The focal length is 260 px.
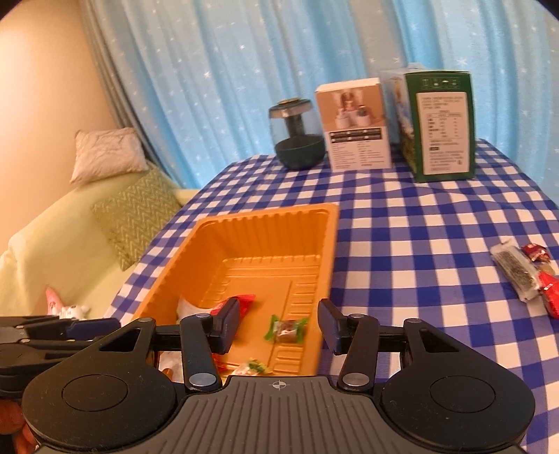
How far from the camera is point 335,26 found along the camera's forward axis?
598 mm

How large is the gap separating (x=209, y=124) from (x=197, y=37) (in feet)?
1.313

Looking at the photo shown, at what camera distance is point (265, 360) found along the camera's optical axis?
9.88 inches

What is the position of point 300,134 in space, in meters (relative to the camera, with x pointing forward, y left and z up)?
(0.588, -0.052, 0.257)

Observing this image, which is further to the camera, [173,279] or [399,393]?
[173,279]

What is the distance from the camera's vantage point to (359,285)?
296 mm

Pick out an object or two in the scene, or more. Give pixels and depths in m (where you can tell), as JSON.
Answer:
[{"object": "green-ended candy", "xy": [287, 330], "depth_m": 0.257}, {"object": "orange tray", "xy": [329, 244], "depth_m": 0.270}, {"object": "grey bar", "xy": [516, 272]}, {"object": "checked cloth", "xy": [419, 244], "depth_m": 0.314}, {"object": "red packet", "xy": [241, 301]}]

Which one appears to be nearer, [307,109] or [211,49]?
[307,109]

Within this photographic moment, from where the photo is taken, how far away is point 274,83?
77.9cm

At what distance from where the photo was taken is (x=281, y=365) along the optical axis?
242mm

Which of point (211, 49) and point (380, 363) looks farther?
point (211, 49)

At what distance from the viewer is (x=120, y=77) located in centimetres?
105.1

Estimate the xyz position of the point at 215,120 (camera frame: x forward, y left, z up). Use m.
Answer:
(1.004, 0.268, 0.516)

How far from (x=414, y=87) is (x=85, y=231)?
4.519 ft

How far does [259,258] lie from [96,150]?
128.8 cm

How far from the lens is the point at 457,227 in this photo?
310 millimetres

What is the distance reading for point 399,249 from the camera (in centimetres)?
31.8

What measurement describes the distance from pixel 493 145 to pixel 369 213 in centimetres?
55.6
